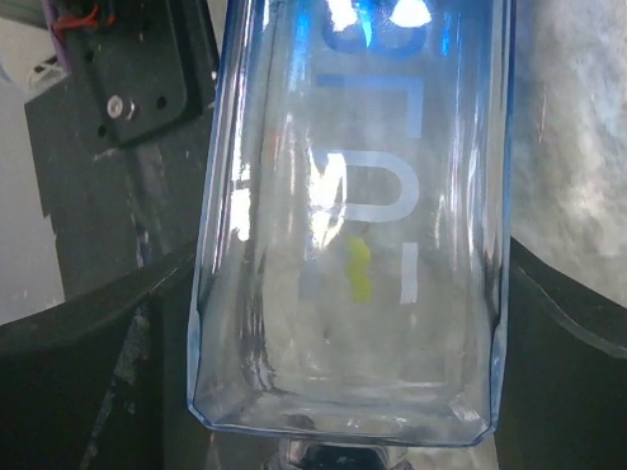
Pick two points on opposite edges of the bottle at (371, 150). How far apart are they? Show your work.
True span ≈ 5.8 cm
Endpoints: (211, 146), (508, 154)
Span in pixels = √((508 − 211)² + (154 − 146)²) = 297 px
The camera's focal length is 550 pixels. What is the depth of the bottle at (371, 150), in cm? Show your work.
Distance = focal length × true span ÷ span in pixels = 550 × 5.8 ÷ 297 = 10.7 cm
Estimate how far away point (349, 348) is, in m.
0.099
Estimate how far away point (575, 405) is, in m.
0.071
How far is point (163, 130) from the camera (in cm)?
25.9
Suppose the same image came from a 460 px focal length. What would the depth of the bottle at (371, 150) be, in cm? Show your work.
Distance = focal length × true span ÷ span in pixels = 460 × 5.8 ÷ 297 = 9.0 cm
